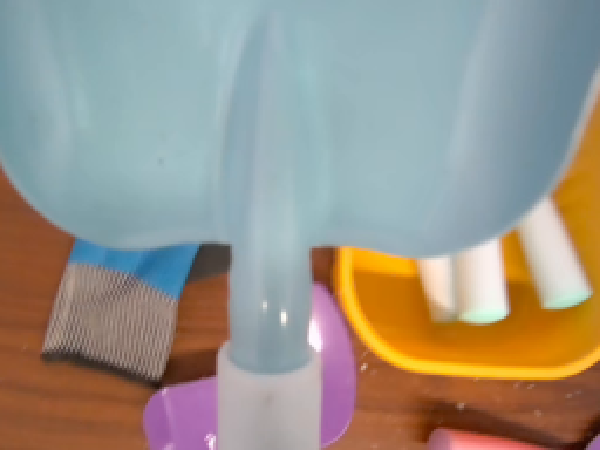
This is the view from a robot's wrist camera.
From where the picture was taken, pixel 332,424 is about 27 centimeters away.
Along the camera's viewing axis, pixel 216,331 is 27 centimeters out.
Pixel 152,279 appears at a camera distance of 25 centimeters.
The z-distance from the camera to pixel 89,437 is 25 centimeters.
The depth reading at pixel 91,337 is 25 centimeters.
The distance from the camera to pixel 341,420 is 27 centimeters.
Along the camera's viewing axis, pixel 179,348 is 27 centimeters out.
